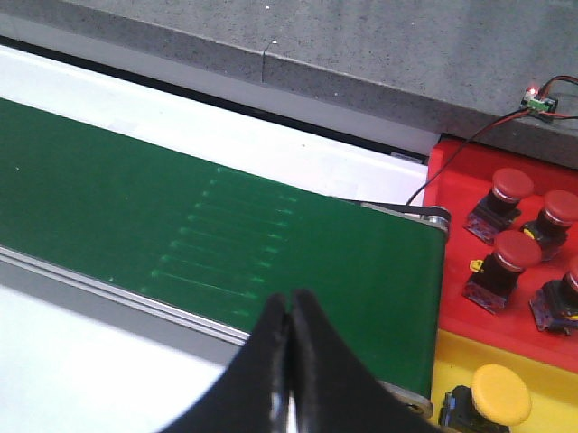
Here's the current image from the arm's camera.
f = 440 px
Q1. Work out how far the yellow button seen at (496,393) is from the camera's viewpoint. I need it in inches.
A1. 11.2 inches

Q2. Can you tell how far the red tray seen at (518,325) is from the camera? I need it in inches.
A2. 15.9 inches

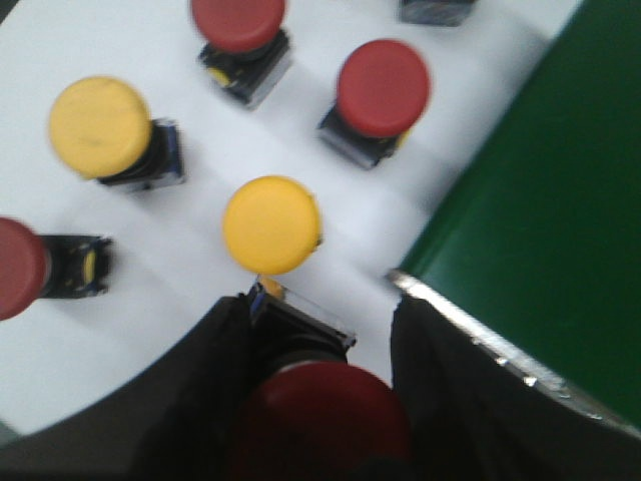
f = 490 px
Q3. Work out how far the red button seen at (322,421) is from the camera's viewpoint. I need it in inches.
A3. 3.9 inches

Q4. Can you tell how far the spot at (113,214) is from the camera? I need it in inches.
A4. 10.2 inches

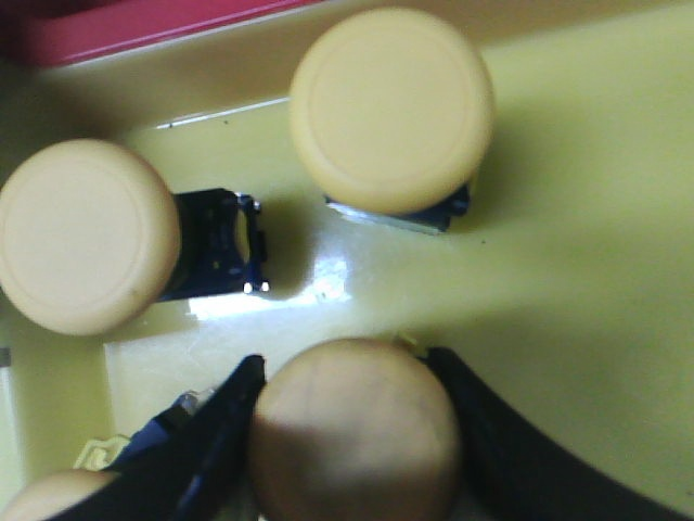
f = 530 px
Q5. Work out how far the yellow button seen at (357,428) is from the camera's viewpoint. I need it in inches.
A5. 3.7 inches

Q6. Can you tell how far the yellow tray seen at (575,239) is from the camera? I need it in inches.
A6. 6.5 inches

